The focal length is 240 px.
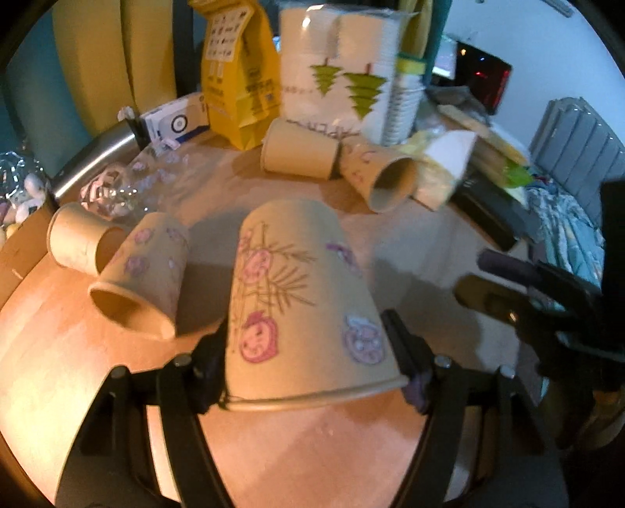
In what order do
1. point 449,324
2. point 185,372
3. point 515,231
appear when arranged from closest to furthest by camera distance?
point 185,372
point 449,324
point 515,231

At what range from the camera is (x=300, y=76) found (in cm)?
22.8

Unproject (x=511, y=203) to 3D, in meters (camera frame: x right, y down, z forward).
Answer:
(0.306, -0.074, 0.262)

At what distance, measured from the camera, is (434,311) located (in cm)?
19.2

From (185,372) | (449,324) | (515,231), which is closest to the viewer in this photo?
(185,372)

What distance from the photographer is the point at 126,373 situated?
0.061 m

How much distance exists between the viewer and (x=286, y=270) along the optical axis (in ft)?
0.301

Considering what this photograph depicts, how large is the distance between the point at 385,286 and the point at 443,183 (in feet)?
0.509

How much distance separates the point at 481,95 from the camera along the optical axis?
1096mm

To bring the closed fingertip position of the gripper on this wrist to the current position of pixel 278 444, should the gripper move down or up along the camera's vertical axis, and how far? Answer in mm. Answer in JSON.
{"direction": "down", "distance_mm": 94}

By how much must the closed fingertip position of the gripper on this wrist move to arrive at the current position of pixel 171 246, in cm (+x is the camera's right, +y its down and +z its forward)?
(-10.3, -3.9, 2.7)

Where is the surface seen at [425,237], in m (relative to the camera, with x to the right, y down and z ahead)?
(0.129, -0.017, 0.247)

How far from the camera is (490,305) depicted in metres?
0.096

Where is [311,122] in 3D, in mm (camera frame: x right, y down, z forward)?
(2, -165, 271)

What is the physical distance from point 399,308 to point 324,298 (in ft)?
0.441

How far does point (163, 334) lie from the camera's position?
0.507ft

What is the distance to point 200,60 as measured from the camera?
0.298 meters

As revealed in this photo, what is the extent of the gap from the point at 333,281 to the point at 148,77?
1.340 ft

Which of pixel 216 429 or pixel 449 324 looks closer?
pixel 216 429

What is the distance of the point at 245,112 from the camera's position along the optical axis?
0.927ft

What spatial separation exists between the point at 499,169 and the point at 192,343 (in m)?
0.511

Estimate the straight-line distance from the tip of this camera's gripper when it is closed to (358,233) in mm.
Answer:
133

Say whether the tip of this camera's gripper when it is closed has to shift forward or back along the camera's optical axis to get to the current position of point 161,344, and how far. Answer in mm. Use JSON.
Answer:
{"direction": "forward", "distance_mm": 22}

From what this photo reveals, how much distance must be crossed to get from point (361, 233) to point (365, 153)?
0.280ft

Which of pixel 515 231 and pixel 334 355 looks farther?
pixel 515 231

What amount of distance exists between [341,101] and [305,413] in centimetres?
31.1

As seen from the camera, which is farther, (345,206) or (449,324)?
(345,206)
